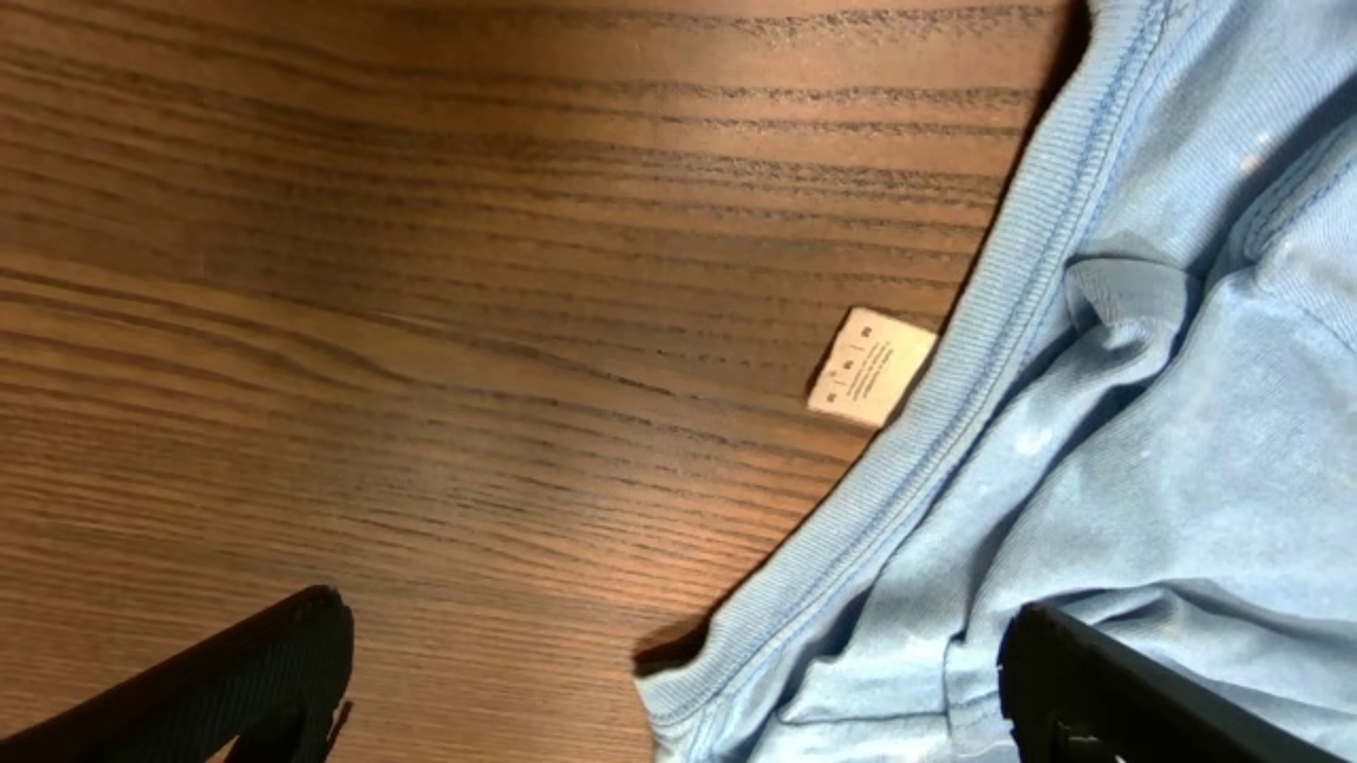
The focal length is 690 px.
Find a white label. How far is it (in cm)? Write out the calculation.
Position in the image: (883, 348)
Edges: (850, 419), (894, 318)
Size in pixels = √((894 − 850)² + (419 − 318)²) = 110 px
True size ≈ 2.7 cm
Depth = focal length × true size ÷ size in pixels = 690 × 2.7 ÷ 110 = 16.9 cm
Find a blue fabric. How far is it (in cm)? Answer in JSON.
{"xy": [1105, 475], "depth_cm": 16.5}
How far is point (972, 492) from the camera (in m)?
0.177
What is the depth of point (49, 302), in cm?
14.4
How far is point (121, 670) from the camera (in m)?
0.191
